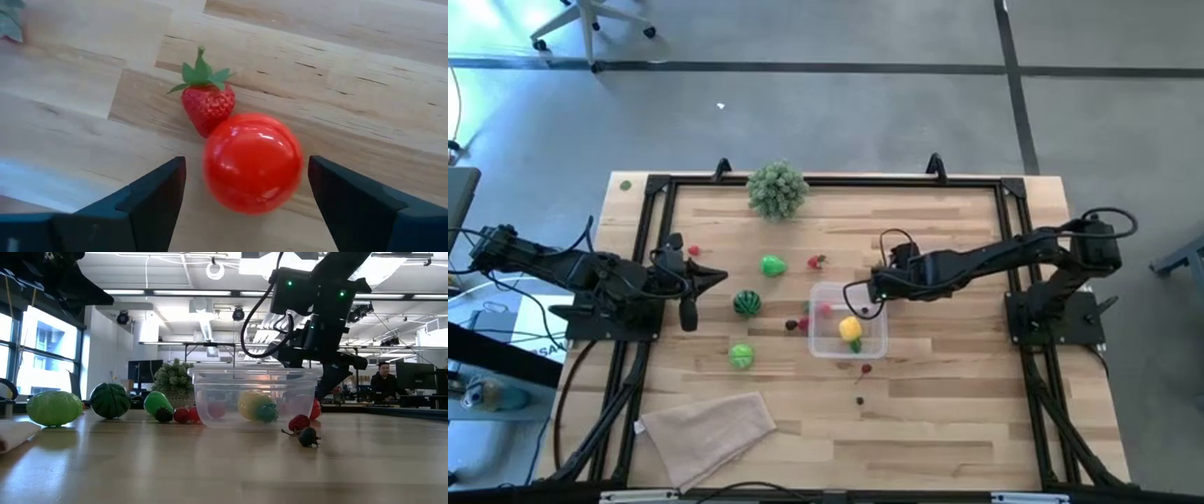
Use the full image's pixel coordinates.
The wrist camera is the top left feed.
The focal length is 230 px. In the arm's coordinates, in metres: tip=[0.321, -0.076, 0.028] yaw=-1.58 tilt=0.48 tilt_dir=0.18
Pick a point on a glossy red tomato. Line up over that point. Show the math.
Glossy red tomato: pixel (252, 163)
Going straight down, the gripper lands at: (250, 165)
Gap right in the image ≈ 0.001 m
Gap up in the image ≈ 0.001 m
Image right, in the arm's axes = (cos(yaw), sin(yaw)) = (cos(-1.58), sin(-1.58)) = (-0.009, -1.000)
Image up, in the arm's axes = (-sin(yaw), cos(yaw)) = (1.000, -0.009)
Move = gap right × image right + gap up × image up = 0.001 × (-0.009, -1.000) + 0.001 × (1.000, -0.009) = (0.001, -0.001) m
Target = tip + move = (0.321, -0.076) + (0.001, -0.001) = (0.322, -0.077) m
Distance to move = √(0.001² + (-0.001)²) = 0.001 m
Lined up to begin with (within 0.02 m)? 0.001 < 0.02, so yes
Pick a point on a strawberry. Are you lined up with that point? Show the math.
Strawberry: pixel (208, 105)
Going straight down, the gripper lands at: (250, 165)
Gap right in the image ≈ -0.023 m
Gap up in the image ≈ 0.031 m
Image right, in the arm's axes = (cos(yaw), sin(yaw)) = (cos(-1.58), sin(-1.58)) = (-0.009, -1.000)
Image up, in the arm's axes = (-sin(yaw), cos(yaw)) = (1.000, -0.009)
Move = gap right × image right + gap up × image up = -0.023 × (-0.009, -1.000) + 0.031 × (1.000, -0.009) = (0.031, 0.023) m
Target = tip + move = (0.321, -0.076) + (0.031, 0.023) = (0.352, -0.053) m
Distance to move = √(0.031² + 0.023²) = 0.039 m
Lined up (within 0.02 m)? 0.039 ≥ 0.02, so no
